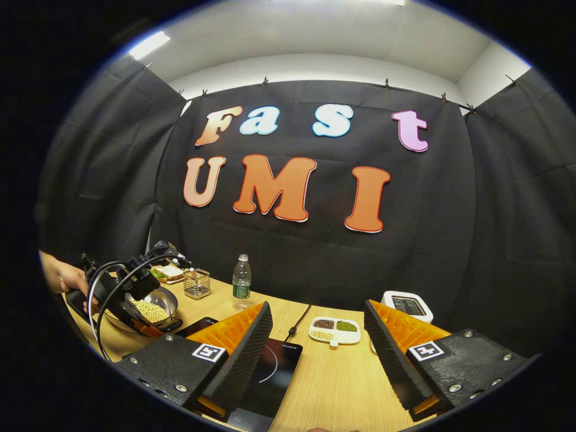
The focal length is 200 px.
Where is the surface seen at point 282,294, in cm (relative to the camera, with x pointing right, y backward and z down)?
(-2.9, -71.3, 35.7)

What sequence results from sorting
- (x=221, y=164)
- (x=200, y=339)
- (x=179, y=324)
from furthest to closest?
1. (x=221, y=164)
2. (x=179, y=324)
3. (x=200, y=339)

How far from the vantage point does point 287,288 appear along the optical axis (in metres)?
0.70

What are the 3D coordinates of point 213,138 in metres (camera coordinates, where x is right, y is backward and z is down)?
(-0.381, -0.836, -0.429)

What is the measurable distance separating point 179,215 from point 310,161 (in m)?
0.70

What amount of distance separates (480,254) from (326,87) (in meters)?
1.08

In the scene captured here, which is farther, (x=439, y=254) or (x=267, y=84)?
(x=267, y=84)

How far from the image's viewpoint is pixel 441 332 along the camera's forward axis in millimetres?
60

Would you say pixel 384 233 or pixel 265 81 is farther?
pixel 265 81

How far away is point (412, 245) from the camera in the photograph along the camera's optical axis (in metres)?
0.57

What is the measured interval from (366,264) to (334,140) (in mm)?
540

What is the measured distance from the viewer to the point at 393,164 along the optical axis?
611 millimetres

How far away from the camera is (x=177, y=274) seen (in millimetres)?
675

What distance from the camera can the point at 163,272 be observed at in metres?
0.65

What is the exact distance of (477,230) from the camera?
478 mm

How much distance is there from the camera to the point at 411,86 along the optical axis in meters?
0.63

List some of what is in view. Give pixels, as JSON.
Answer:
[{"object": "cooktop", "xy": [267, 372]}, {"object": "pot", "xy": [162, 300]}]

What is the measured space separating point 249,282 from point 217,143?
0.71 m
